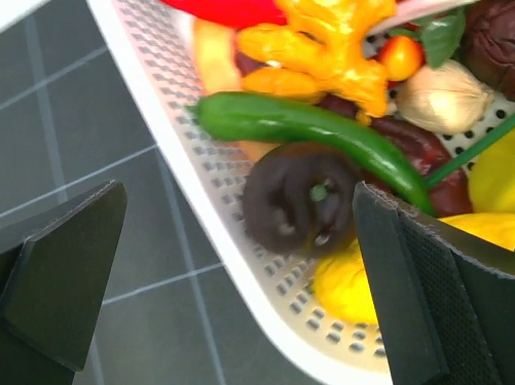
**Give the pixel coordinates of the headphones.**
I can't tell, because I don't see any headphones.

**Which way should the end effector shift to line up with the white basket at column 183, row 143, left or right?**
left

